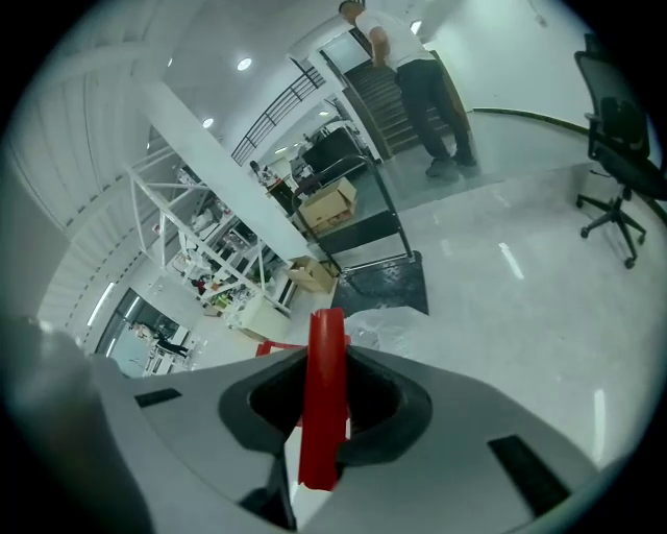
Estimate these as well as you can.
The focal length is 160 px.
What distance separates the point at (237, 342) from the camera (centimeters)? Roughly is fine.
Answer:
Estimated at 187 cm.
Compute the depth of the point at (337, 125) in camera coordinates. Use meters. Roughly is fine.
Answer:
I'd estimate 2.09 m.
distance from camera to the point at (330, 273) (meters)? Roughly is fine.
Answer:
I'd say 1.47 m.
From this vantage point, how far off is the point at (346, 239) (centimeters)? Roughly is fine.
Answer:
It's 91 cm away.
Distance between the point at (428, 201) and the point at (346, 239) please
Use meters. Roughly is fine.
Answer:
Straight line: 0.68 m.
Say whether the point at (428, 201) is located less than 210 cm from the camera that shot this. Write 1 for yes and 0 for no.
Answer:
1
